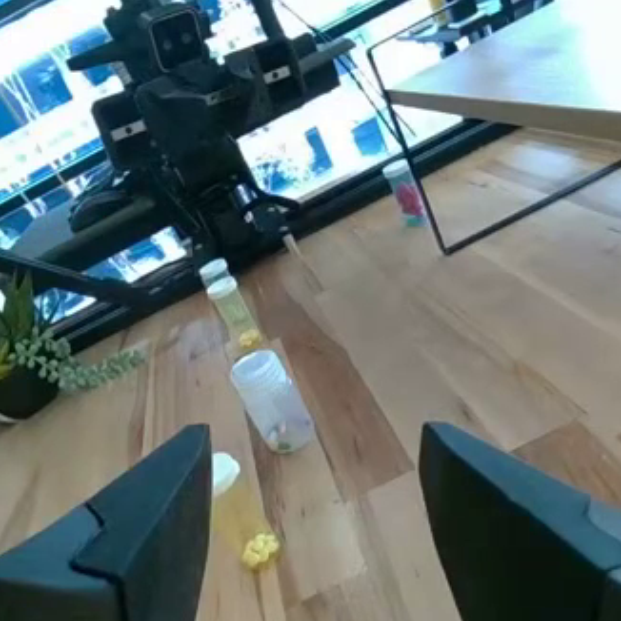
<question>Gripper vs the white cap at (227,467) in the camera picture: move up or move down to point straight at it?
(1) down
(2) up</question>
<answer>1</answer>
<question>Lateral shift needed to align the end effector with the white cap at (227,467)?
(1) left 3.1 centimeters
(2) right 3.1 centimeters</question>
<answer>1</answer>
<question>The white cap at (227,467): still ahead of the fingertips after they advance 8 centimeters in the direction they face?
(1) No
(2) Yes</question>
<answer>2</answer>
